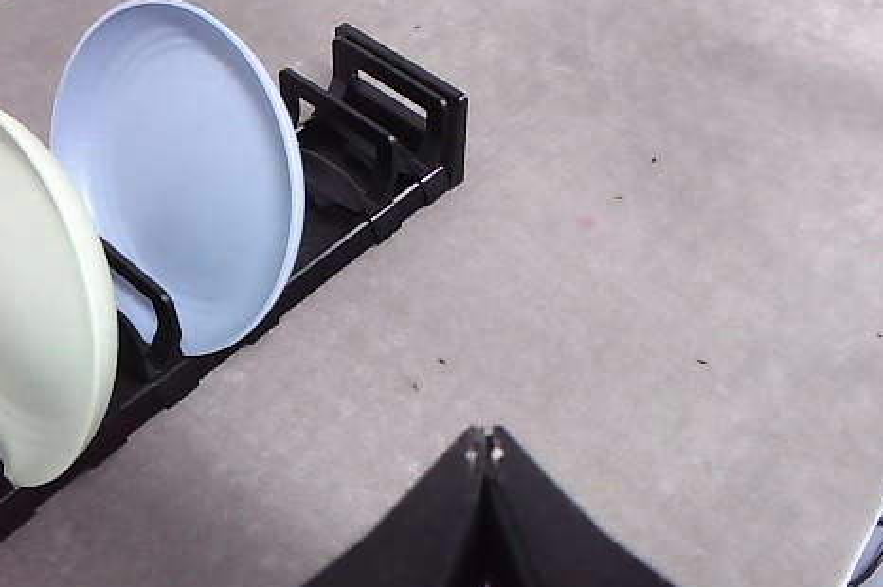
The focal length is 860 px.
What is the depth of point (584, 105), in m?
0.693
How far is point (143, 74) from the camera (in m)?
0.496
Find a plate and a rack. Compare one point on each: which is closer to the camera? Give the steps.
Plate: pixel (173, 135), depth ≈ 49.9 cm
Rack: pixel (396, 106), depth ≈ 61.7 cm
Depths: 49.9 < 61.7
Answer: plate
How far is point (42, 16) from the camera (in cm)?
72.1
